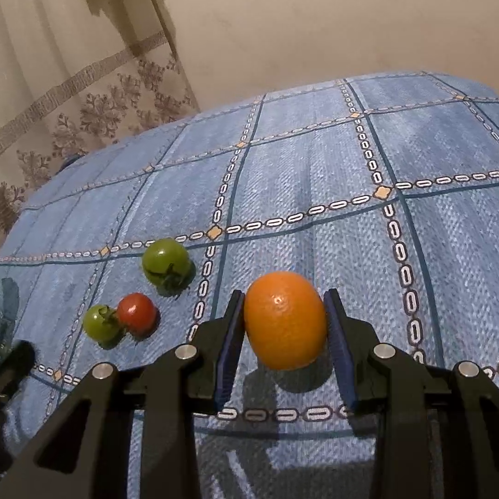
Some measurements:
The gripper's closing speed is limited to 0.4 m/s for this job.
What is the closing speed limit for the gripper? 0.4 m/s
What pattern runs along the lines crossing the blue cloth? The lines have a chain-like pattern of small oval links, with diamond shapes where they cross.
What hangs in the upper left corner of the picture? A beige curtain or cloth with a brown floral pattern hangs there.
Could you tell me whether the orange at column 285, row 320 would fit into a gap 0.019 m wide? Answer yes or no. No
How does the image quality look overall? The image looks somewhat soft and grainy, with fairly dim lighting.
